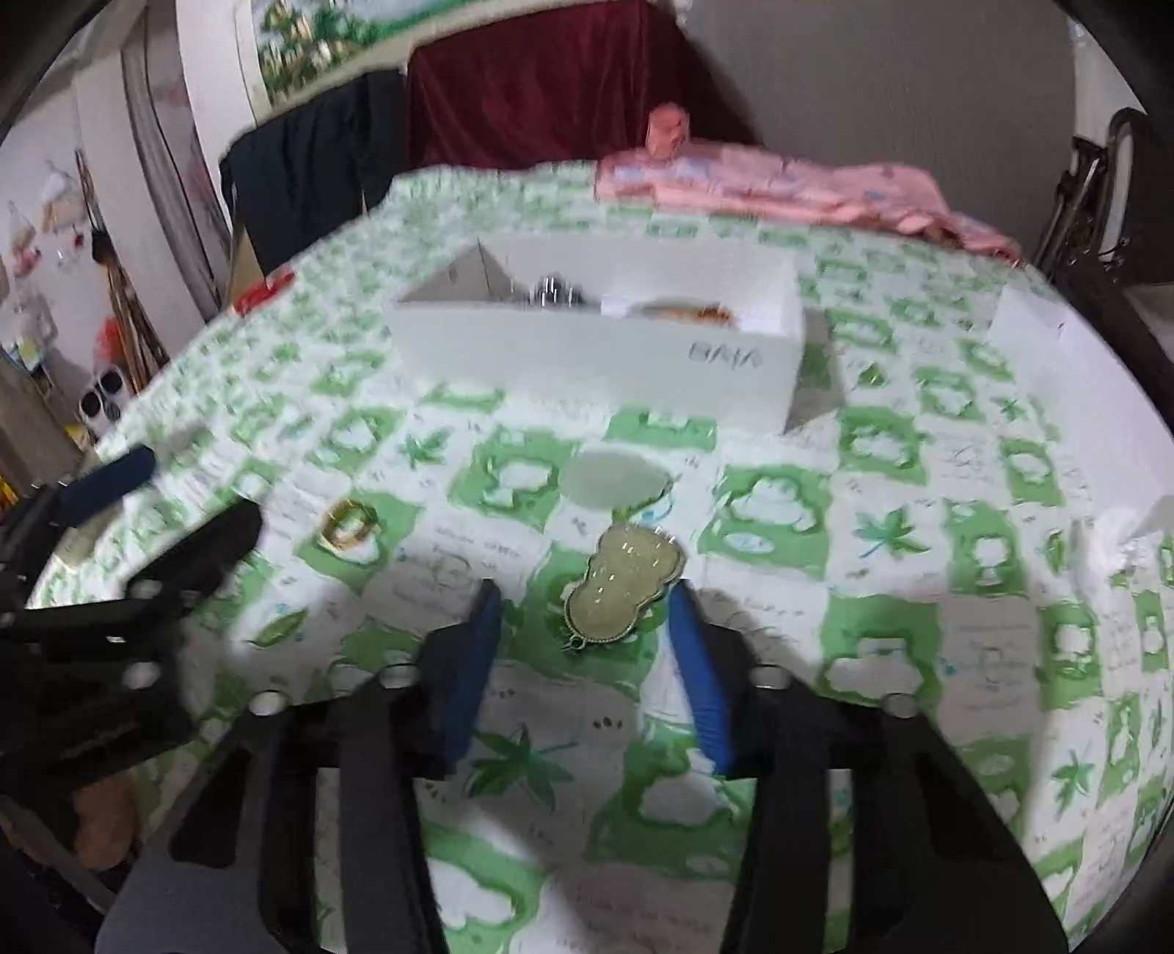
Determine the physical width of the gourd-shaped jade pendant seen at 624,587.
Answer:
About 2.3 cm.
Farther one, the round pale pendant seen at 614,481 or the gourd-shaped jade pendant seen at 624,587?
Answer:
The round pale pendant.
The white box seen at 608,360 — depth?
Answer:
About 17.2 cm.
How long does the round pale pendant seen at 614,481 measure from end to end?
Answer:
About 4.0 cm.
